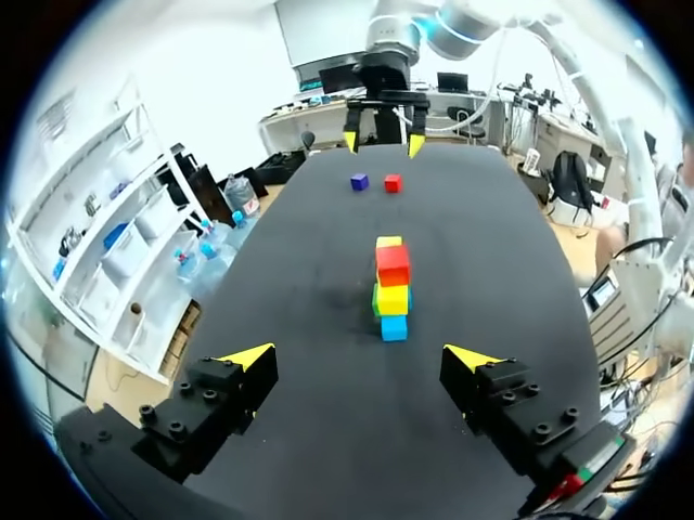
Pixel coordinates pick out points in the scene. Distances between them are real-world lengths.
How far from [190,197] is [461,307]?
5.505 ft

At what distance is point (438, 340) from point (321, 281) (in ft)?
0.670

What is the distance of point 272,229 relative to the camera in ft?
1.620

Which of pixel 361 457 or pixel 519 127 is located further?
pixel 519 127

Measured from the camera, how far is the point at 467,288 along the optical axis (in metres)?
0.312

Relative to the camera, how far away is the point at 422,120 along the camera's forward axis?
0.938 feet

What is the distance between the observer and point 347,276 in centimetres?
36.6

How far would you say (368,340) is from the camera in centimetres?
28.9

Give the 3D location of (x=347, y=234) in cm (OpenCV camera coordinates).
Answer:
(-1.9, -5.8, 43.5)

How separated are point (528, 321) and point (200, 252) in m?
1.448

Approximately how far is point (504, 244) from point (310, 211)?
16.41 inches

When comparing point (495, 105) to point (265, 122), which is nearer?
point (495, 105)

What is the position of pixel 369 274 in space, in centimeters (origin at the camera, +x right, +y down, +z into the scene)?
(1.9, 1.5, 36.1)

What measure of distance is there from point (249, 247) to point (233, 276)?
0.271 ft

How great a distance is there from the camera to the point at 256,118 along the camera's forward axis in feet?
7.469

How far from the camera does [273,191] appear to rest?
2236mm

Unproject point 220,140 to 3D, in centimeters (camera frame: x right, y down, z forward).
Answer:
(-147.7, -134.7, 187.1)

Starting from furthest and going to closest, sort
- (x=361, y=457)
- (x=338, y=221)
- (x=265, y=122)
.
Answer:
(x=265, y=122) > (x=338, y=221) > (x=361, y=457)

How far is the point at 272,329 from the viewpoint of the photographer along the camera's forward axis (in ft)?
1.052

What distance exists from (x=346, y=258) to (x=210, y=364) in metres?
0.331

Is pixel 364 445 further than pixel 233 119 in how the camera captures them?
No

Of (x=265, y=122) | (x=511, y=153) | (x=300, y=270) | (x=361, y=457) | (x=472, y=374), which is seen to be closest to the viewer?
(x=472, y=374)

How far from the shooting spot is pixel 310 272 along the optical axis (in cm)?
38.6
